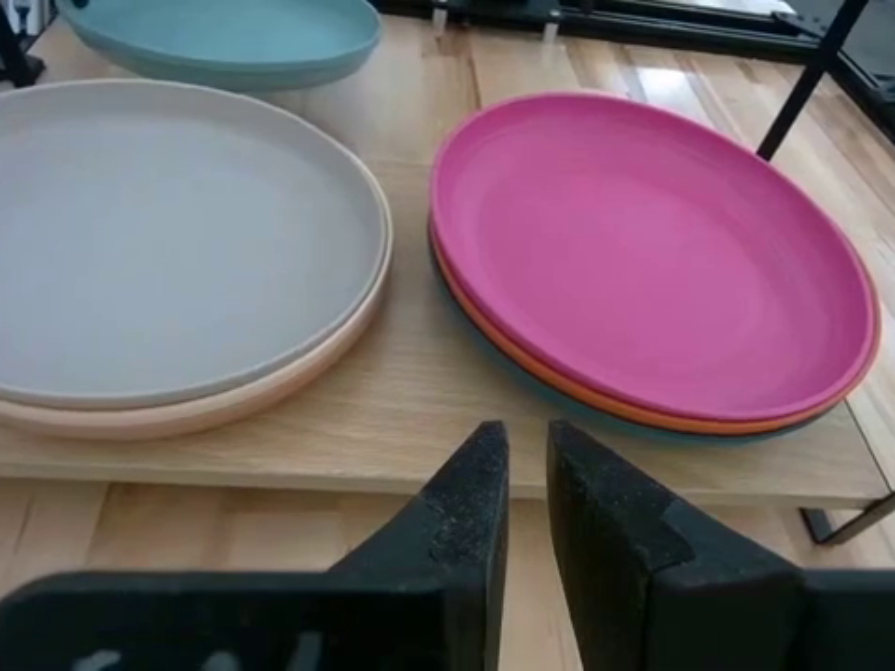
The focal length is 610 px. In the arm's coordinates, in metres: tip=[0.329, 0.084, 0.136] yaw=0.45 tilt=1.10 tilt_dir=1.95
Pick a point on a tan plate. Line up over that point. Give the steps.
Tan plate: pixel (181, 414)
Where the gripper would land: (448, 664)
Gap right in the picture ≈ -0.094 m
Gap up in the picture ≈ 0.051 m
Picture right, in the arm's axes = (cos(yaw), sin(yaw)) = (cos(0.45), sin(0.45)) = (0.900, 0.435)
Picture up, in the arm's axes = (-sin(yaw), cos(yaw)) = (-0.435, 0.900)
Move = gap right × picture right + gap up × picture up = -0.094 × (0.900, 0.435) + 0.051 × (-0.435, 0.900) = (-0.107, 0.005) m
Goal = tip + move = (0.329, 0.084) + (-0.107, 0.005) = (0.222, 0.089) m
Distance to move = √((-0.107)² + 0.005²) = 0.107 m
Lined up to begin with (within 0.02 m)? 0.107 ≥ 0.02, so no
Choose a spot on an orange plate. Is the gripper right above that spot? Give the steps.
Orange plate: pixel (631, 410)
Where the gripper would land: (448, 664)
Gap right in the picture ≈ 0.053 m
Gap up in the picture ≈ 0.062 m
Picture right, in the arm's axes = (cos(yaw), sin(yaw)) = (cos(0.45), sin(0.45)) = (0.900, 0.435)
Picture up, in the arm's axes = (-sin(yaw), cos(yaw)) = (-0.435, 0.900)
Move = gap right × picture right + gap up × picture up = 0.053 × (0.900, 0.435) + 0.062 × (-0.435, 0.900) = (0.021, 0.079) m
Goal = tip + move = (0.329, 0.084) + (0.021, 0.079) = (0.350, 0.163) m
Distance to move = √(0.021² + 0.079²) = 0.082 m
Lined up (within 0.02 m)? 0.082 ≥ 0.02, so no
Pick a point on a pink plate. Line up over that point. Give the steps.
Pink plate: pixel (647, 243)
Where the gripper would land: (448, 664)
Gap right in the picture ≈ 0.085 m
Gap up in the picture ≈ 0.171 m
Picture right, in the arm's axes = (cos(yaw), sin(yaw)) = (cos(0.45), sin(0.45)) = (0.900, 0.435)
Picture up, in the arm's axes = (-sin(yaw), cos(yaw)) = (-0.435, 0.900)
Move = gap right × picture right + gap up × picture up = 0.085 × (0.900, 0.435) + 0.171 × (-0.435, 0.900) = (0.002, 0.191) m
Goal = tip + move = (0.329, 0.084) + (0.002, 0.191) = (0.331, 0.275) m
Distance to move = √(0.002² + 0.191²) = 0.191 m
Lined up to begin with (within 0.02 m)? 0.191 ≥ 0.02, so no
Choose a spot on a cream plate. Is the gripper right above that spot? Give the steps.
Cream plate: pixel (105, 235)
Where the gripper would land: (448, 664)
Gap right in the picture ≈ -0.153 m
Gap up in the picture ≈ 0.138 m
Picture right, in the arm's axes = (cos(yaw), sin(yaw)) = (cos(0.45), sin(0.45)) = (0.900, 0.435)
Picture up, in the arm's axes = (-sin(yaw), cos(yaw)) = (-0.435, 0.900)
Move = gap right × picture right + gap up × picture up = -0.153 × (0.900, 0.435) + 0.138 × (-0.435, 0.900) = (-0.198, 0.058) m
Goal = tip + move = (0.329, 0.084) + (-0.198, 0.058) = (0.131, 0.142) m
Distance to move = √((-0.198)² + 0.058²) = 0.206 m
Lined up (within 0.02 m)? 0.206 ≥ 0.02, so no
